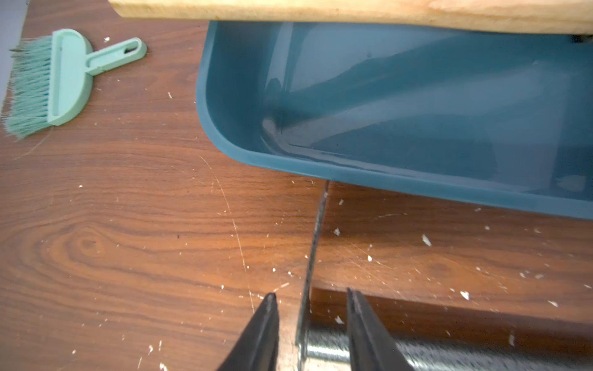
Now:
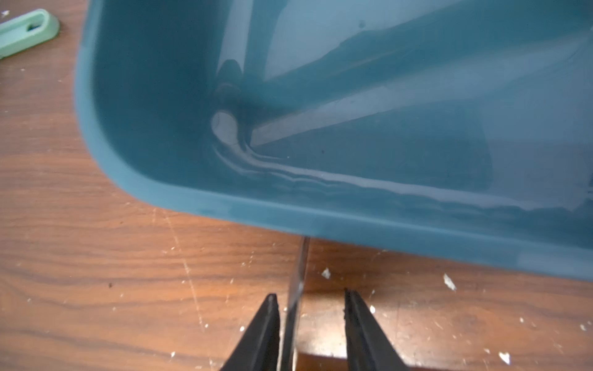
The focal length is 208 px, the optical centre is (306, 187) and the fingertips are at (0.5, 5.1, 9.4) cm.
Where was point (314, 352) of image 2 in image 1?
[325, 287]
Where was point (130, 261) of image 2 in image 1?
[193, 220]
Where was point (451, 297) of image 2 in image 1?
[427, 251]
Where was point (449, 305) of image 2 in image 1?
[425, 256]
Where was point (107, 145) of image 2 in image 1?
[211, 121]
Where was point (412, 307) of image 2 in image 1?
[398, 257]
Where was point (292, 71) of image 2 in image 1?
[315, 85]
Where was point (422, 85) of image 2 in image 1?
[413, 100]
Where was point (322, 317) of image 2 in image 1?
[332, 263]
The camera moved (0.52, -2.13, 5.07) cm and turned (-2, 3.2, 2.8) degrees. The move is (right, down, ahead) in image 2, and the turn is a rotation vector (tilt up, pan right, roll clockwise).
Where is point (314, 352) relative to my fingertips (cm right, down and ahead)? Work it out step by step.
Match in image 1: (325, 287)
Lens distortion: small
With the camera's turn undone = (325, 287) rotated by (2, -3.2, -2.8) degrees = (318, 277)
Disparity in y = 277 - 352 = -75 px
Pixels from centre = 277 - 187 = 90 px
Depth = (focal length * move down - pixels from centre * move ahead) / disparity = (208 * (-2.13) - 90 * 5.07) / (-75) = (-443.04 - 456.3) / (-75) = -899.34 / (-75) = 12.0 cm
Right of the camera ≈ 0.4 cm
Down from the camera ≈ 8.9 cm
Offset = (right, down, depth) - fingertips = (0.4, 8.9, 12.0) - (0.5, 5.1, 9.4) = (-0.1, 3.8, 2.6) cm
Would closing now pinch that exact spot? no
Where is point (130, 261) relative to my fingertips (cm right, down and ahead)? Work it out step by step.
Match in image 1: (193, 220)
Lens distortion: small
With the camera's turn undone = (193, 220) rotated by (2, -3.2, -2.8) degrees = (180, 219)
Disparity in x = 180 - 130 = 50 px
Pixels from centre = 180 - 306 = -126 px
Depth = (focal length * move right - pixels from centre * move ahead) / disparity = (208 * 0.52 - (-126) * 5.07) / 50 = (108.16 - (-638.82)) / 50 = 746.98 / 50 = 14.9 cm
Right of the camera ≈ -12.7 cm
Down from the camera ≈ 5.0 cm
Offset = (right, down, depth) - fingertips = (-12.7, 5.0, 14.9) - (0.5, 5.1, 9.4) = (-13.2, -0.1, 5.5) cm
Would closing now pinch that exact spot? no
